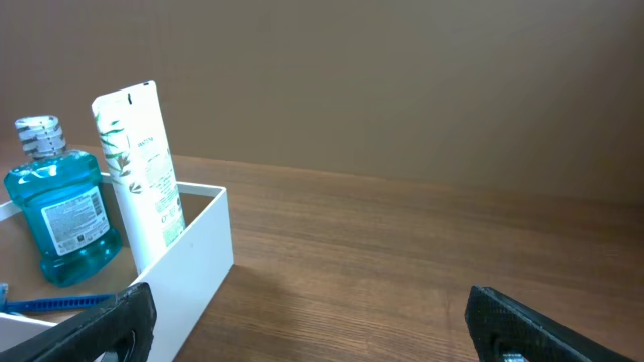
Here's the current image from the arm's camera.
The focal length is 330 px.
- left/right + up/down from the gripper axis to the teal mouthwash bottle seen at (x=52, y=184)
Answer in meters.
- left: 0.252 metres and down: 0.059 metres
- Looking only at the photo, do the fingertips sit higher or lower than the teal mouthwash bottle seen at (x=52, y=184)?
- lower
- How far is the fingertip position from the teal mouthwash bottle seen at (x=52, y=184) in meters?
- about 0.328 metres
